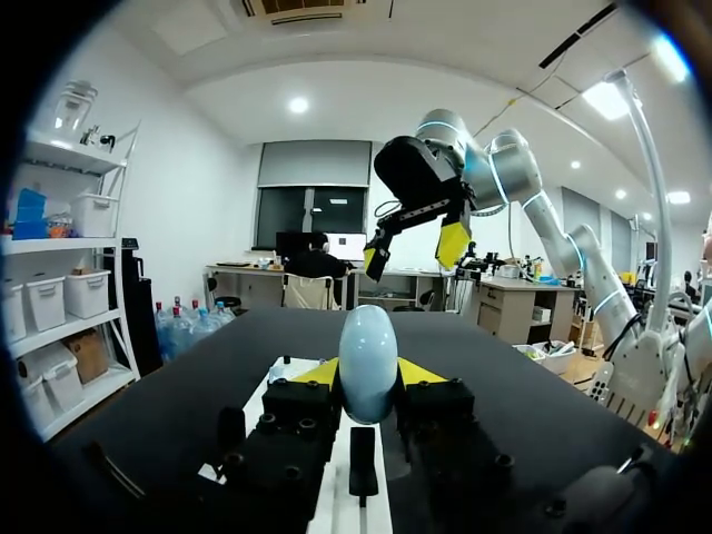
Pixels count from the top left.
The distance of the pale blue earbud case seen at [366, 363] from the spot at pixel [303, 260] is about 1896 millimetres.
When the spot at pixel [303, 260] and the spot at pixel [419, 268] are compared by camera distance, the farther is the spot at pixel [419, 268].
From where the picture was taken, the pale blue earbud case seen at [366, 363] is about 89 millimetres away.
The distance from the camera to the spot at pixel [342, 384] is 93 millimetres.
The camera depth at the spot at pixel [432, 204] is 261 millimetres.
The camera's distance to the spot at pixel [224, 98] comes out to 1553 millimetres.
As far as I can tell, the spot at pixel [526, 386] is 275 millimetres from the camera.
